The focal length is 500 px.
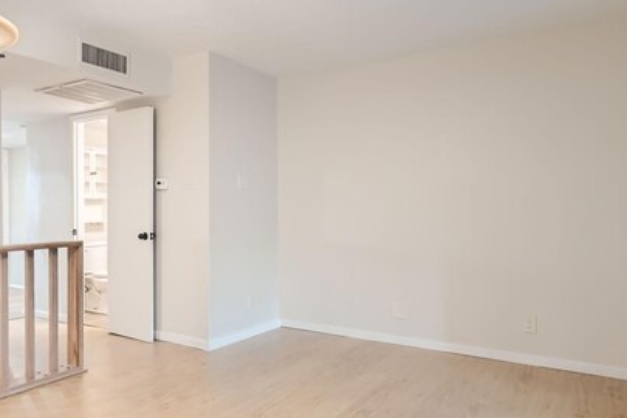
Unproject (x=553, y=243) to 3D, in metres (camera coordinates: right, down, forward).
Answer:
(1.67, 0.25, 3.76)

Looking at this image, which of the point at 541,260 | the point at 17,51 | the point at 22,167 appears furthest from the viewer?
the point at 22,167

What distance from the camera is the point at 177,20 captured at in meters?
3.38

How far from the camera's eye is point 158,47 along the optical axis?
391cm

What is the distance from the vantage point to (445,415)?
2842mm

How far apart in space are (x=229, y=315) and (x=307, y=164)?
156 centimetres

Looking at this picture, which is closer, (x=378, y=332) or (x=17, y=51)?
(x=17, y=51)

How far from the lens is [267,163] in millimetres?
4745

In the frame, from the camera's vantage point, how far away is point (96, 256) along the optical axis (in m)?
5.93

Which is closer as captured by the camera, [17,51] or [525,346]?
[17,51]

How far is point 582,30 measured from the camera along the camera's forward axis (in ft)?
12.1

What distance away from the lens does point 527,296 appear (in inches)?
151

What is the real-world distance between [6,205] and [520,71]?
6.94 metres

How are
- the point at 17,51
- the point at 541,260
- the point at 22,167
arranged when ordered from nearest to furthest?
the point at 17,51 < the point at 541,260 < the point at 22,167

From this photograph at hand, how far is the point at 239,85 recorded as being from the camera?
14.4ft

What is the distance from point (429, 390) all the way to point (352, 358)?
0.79m

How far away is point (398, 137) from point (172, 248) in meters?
2.14

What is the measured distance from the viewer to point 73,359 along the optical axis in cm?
338

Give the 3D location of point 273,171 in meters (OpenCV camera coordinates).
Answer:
(-0.40, -0.36, 4.83)

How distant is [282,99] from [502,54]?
6.37 ft

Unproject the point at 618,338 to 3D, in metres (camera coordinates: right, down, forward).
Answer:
(2.01, 0.86, 3.57)

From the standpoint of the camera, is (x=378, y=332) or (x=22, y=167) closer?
(x=378, y=332)

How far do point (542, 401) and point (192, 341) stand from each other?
8.37 ft
